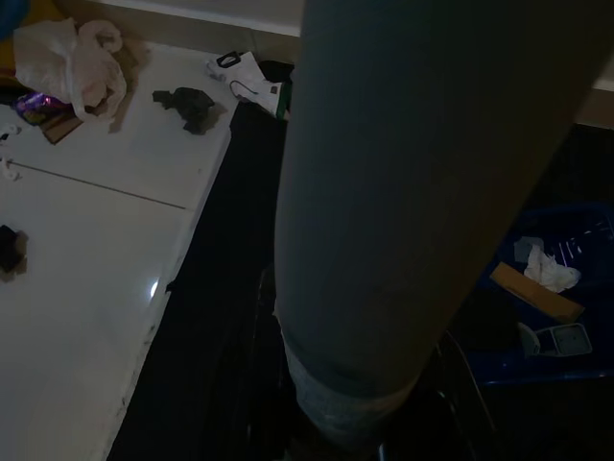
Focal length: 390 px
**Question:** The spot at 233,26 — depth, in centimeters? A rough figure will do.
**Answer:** 72

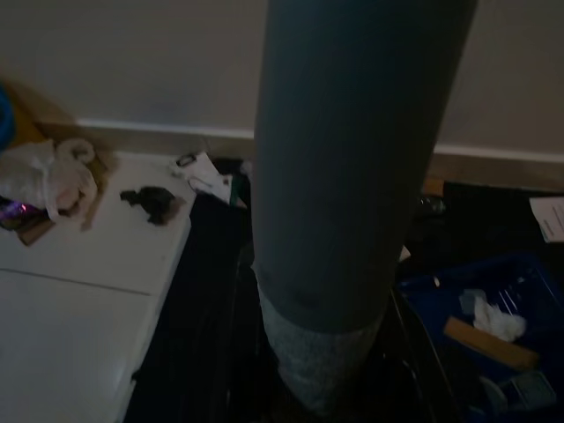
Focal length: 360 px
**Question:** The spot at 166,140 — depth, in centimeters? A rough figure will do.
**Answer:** 82

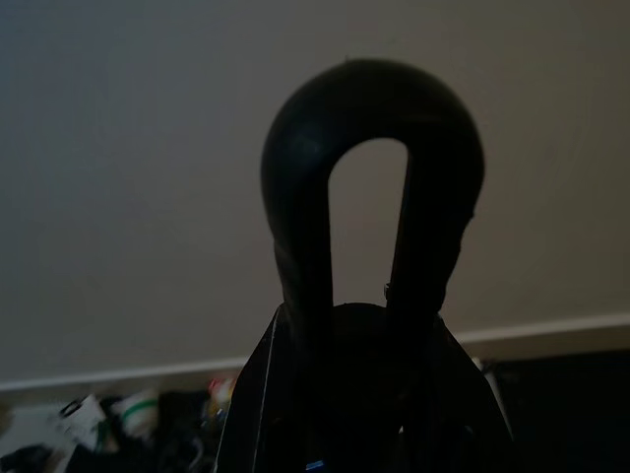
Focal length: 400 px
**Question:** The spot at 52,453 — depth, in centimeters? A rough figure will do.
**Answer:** 90

